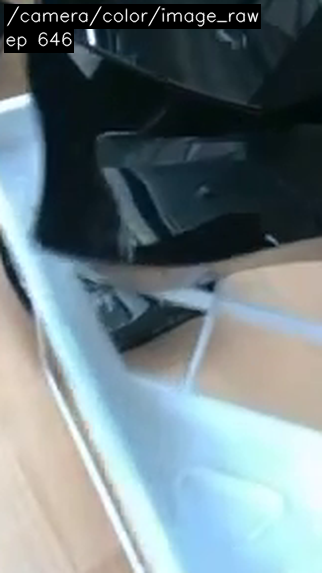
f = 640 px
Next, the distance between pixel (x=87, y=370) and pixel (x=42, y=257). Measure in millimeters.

roughly 31 millimeters

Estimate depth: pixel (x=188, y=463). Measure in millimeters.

roughly 137 millimeters

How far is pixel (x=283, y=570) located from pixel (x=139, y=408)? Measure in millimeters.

roughly 41 millimeters

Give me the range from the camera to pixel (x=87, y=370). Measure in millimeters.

roughly 136 millimeters

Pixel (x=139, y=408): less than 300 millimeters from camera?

yes

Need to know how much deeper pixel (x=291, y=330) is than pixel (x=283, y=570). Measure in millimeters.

roughly 200 millimeters

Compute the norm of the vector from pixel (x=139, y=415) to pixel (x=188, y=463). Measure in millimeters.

roughly 14 millimeters

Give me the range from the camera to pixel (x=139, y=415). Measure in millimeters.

roughly 138 millimeters

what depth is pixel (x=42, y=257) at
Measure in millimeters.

roughly 151 millimeters

